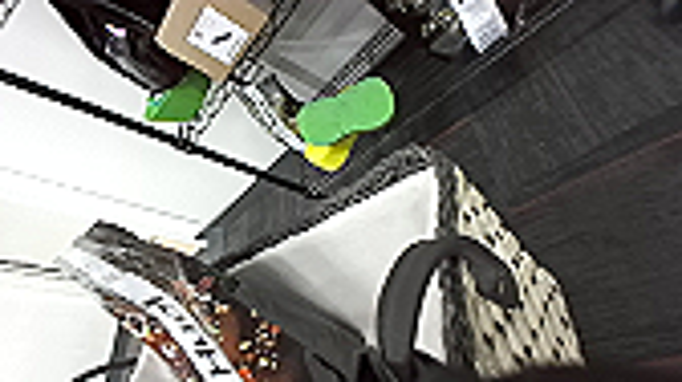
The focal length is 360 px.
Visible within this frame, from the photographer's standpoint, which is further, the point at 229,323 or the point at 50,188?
the point at 50,188

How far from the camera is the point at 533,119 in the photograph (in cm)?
79.8

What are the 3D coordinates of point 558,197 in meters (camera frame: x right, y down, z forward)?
(0.458, 0.006, 0.711)

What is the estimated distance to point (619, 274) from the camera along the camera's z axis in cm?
59.9

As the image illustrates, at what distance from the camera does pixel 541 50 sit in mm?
833

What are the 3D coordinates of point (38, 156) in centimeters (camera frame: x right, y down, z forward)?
(-114.2, -14.8, 137.5)

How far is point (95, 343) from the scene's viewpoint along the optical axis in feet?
8.17

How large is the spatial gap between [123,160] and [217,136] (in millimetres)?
426

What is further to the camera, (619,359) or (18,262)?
(18,262)

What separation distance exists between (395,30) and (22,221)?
7.513ft

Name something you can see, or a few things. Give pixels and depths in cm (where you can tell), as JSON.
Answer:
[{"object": "basket", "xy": [509, 274]}, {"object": "cardboard box", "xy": [209, 30], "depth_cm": 60.6}]

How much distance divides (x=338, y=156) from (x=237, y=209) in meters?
1.02

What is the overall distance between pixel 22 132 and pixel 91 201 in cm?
41.7

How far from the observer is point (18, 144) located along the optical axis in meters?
1.32

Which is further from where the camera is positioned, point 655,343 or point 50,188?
point 50,188

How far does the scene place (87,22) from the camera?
60.7cm

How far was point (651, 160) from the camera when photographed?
2.001ft

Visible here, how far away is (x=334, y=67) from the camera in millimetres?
1135
